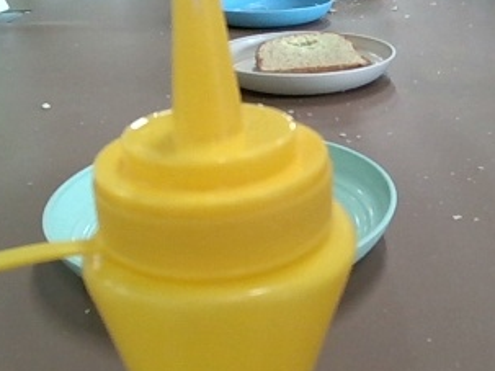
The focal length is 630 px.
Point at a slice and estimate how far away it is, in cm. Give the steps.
Position in the image: (301, 53)
Opposite edges: (257, 53), (358, 53)
Size in pixels = 358 - 257 = 101 px
Physical size ~ 11.1 cm
Distance from the camera = focal length * physical size / size in pixels = 630 * 11.1 / 101 = 69.2 cm
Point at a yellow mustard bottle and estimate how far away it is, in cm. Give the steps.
Position in the image: (218, 263)
Opposite edges: (95, 243), (331, 312)
Size in pixels = sqrt((331 - 95)**2 + (312 - 243)**2) = 246 px
Physical size ~ 3.6 cm
Distance from the camera = focal length * physical size / size in pixels = 630 * 3.6 / 246 = 9.2 cm
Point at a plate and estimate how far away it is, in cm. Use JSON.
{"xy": [280, 84], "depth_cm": 60.3}
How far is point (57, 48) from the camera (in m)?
0.832
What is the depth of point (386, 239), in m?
0.369
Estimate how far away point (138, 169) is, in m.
0.086
